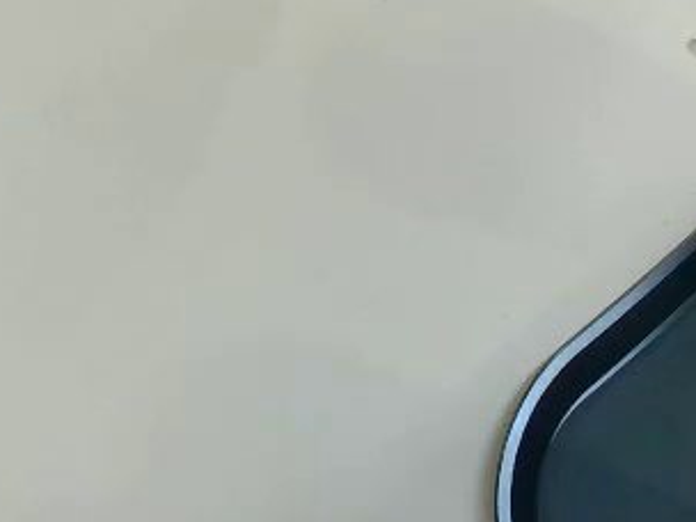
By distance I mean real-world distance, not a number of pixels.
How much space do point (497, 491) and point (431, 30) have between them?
0.514 ft

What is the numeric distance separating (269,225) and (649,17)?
0.16 meters

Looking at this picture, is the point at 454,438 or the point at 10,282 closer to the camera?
the point at 454,438

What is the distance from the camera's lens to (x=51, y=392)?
9.85 inches

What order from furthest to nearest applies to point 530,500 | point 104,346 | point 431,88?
point 431,88 > point 104,346 > point 530,500

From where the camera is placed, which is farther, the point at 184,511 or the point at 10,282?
the point at 10,282

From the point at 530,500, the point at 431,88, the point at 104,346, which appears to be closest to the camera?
the point at 530,500

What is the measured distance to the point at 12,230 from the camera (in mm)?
268

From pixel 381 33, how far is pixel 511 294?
0.10 meters

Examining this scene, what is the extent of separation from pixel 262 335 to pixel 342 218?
0.148 ft

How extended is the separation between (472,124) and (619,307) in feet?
0.25

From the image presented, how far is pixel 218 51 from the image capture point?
0.29 metres

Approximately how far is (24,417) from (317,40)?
162mm

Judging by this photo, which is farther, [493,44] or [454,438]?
[493,44]

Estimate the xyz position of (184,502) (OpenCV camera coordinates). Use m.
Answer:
(-0.049, 0.072, 0.238)

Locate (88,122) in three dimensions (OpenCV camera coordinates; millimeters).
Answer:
(-90, -50, 280)

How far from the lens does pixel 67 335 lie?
0.26 metres

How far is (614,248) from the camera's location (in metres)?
0.26

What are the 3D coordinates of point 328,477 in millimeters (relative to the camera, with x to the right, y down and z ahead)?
(-5, 63, 240)

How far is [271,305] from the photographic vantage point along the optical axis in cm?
25.6

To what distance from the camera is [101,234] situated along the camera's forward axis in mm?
266

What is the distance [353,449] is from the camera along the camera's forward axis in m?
0.24

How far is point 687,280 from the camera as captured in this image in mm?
248
